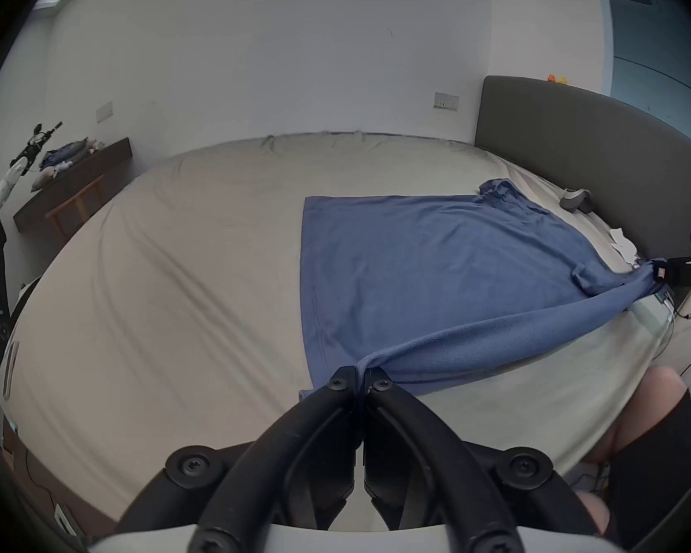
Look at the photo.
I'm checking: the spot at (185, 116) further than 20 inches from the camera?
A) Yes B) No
A) Yes

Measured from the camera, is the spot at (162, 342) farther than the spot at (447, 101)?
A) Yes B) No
B) No

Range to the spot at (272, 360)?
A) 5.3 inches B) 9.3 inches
B) 9.3 inches

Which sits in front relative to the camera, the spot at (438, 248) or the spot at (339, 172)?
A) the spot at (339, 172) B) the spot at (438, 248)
B) the spot at (438, 248)

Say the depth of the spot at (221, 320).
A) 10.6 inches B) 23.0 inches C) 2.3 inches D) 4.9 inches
A) 10.6 inches

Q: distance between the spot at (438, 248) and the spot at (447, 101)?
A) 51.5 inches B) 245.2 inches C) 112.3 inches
A) 51.5 inches

